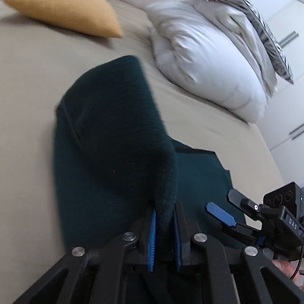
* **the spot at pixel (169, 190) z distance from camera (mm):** 111
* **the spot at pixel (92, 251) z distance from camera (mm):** 65
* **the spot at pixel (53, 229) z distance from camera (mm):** 134
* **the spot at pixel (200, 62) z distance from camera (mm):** 376
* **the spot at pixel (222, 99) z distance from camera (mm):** 497
